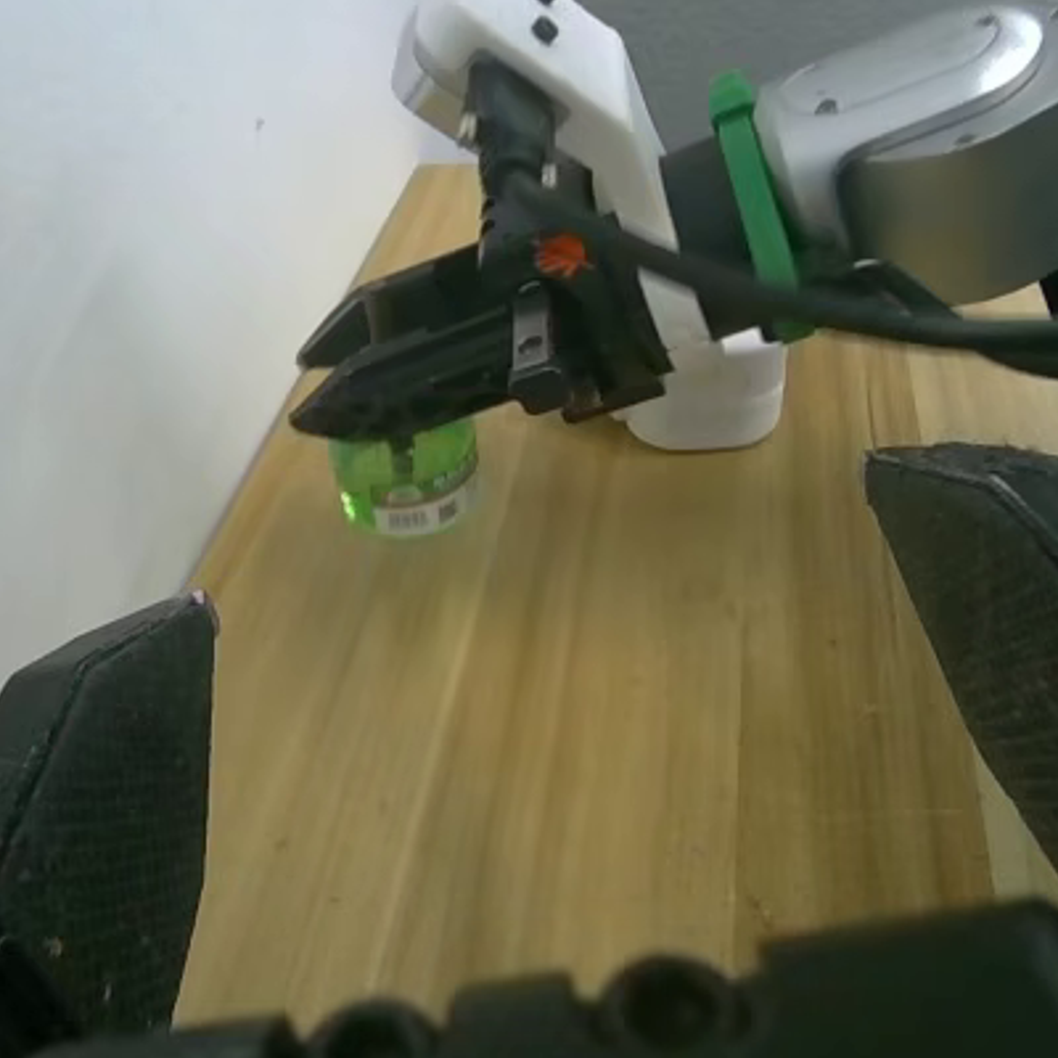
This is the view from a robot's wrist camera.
The scene depth at the liquid bottle is 317 millimeters.
The estimated width of the liquid bottle is 43 millimeters.
